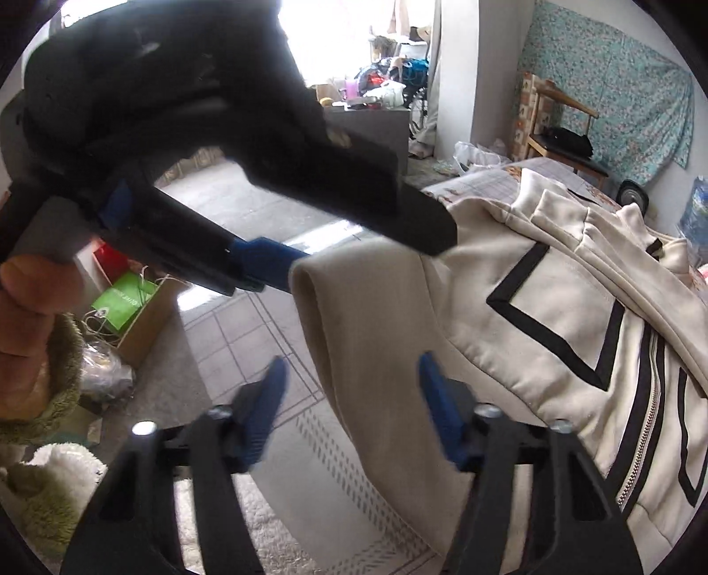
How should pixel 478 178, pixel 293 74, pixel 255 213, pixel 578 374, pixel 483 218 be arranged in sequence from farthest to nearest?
1. pixel 255 213
2. pixel 478 178
3. pixel 483 218
4. pixel 578 374
5. pixel 293 74

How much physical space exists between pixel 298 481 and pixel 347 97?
1733 mm

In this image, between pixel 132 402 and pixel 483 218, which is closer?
pixel 483 218

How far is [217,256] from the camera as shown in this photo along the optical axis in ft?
0.337

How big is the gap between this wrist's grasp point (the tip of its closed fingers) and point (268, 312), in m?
0.084

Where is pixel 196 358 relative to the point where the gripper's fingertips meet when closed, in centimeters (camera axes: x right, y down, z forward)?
(-10.5, 0.8, 3.0)

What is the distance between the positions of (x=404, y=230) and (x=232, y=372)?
141 mm

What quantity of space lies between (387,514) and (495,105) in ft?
6.573

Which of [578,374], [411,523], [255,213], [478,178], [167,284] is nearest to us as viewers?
[411,523]

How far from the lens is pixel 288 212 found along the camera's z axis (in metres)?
1.231

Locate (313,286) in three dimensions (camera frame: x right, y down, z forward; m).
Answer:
(-0.013, -0.002, 0.095)

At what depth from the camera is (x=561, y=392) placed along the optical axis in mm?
118

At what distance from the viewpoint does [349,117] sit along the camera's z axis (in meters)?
1.191

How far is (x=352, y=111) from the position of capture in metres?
1.167

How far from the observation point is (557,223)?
0.240 meters

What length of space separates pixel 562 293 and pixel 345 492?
21.6cm

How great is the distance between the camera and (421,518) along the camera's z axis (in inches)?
3.61

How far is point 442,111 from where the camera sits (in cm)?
144.5

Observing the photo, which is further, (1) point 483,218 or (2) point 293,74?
(1) point 483,218

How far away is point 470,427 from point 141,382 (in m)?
0.915

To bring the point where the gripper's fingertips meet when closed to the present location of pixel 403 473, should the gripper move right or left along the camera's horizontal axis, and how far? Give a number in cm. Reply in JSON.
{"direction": "right", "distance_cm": 2.3}

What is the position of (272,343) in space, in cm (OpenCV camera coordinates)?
(-5.1, 3.3, 16.8)

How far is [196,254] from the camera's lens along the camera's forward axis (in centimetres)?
9.8

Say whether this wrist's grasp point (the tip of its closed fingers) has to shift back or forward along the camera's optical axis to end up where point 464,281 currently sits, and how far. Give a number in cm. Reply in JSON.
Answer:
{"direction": "forward", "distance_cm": 5.9}

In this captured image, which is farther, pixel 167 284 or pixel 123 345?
pixel 167 284

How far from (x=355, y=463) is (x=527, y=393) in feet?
0.330

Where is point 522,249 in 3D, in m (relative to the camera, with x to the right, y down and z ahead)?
(0.165, -0.041, 0.222)
